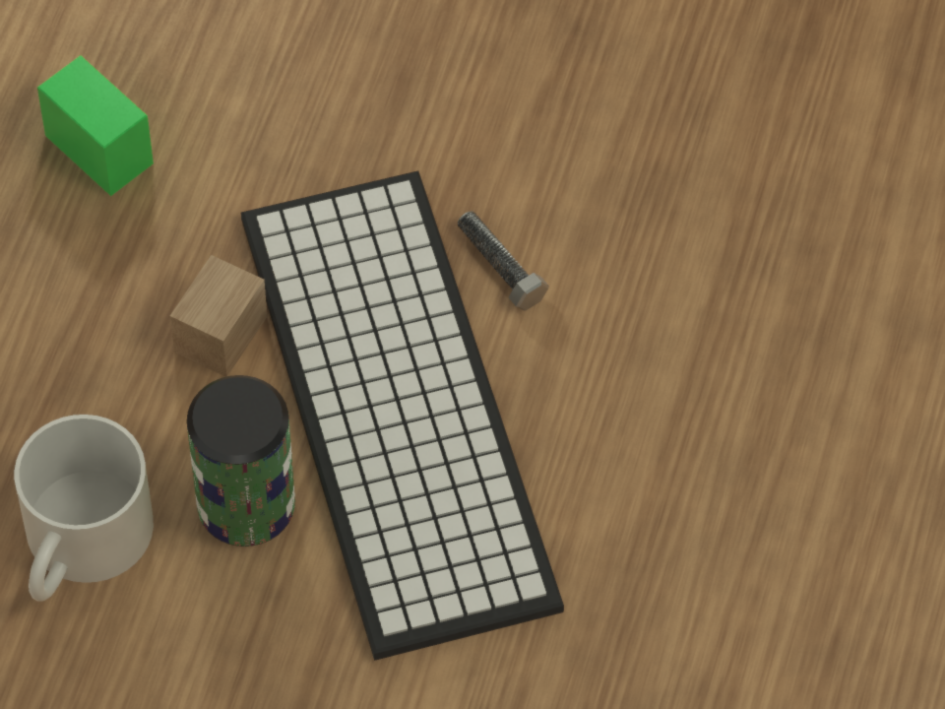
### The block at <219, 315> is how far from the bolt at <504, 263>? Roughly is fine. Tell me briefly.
Around 0.2 meters, point to point.

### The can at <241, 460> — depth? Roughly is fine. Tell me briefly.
It's about 2.3 meters away.

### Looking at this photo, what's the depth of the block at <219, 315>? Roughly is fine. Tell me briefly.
2.4 meters from the camera.

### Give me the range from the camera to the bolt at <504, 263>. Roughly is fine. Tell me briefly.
It's about 2.5 meters away.

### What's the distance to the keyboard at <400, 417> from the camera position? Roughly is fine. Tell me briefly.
2.4 meters, roughly.

